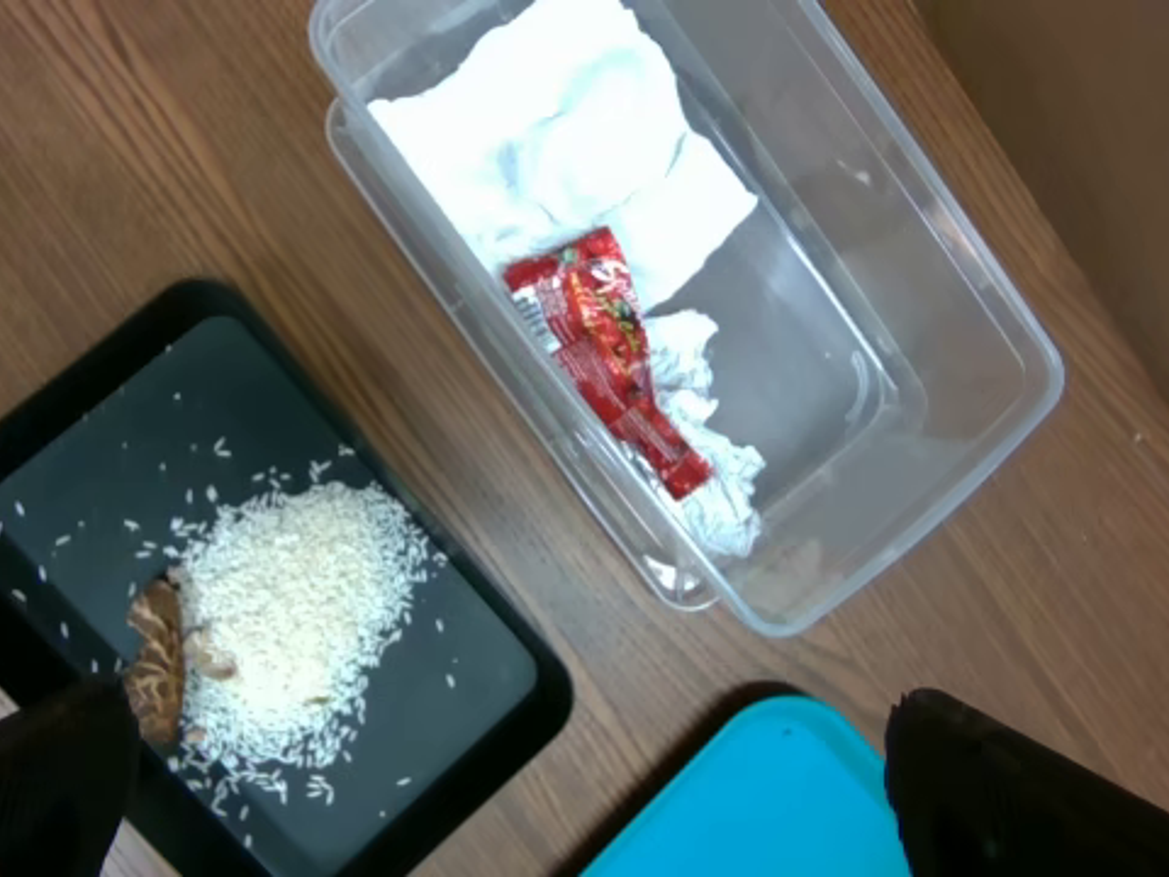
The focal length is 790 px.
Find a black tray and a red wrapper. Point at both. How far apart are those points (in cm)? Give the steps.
Black tray: at (191, 378), depth ~ 38.3 cm
Red wrapper: at (571, 288), depth ~ 37.7 cm
Difference across the image ~ 18.9 cm
Depth difference = 38.3 - 37.7 = 0.6 cm
Straight-line distance = sqrt(difference across the image**2 + depth difference**2) = sqrt(18.9**2 + 0.6**2) = 18.9 cm
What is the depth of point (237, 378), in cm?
38.7
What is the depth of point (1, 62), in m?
0.374
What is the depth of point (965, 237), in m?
0.339
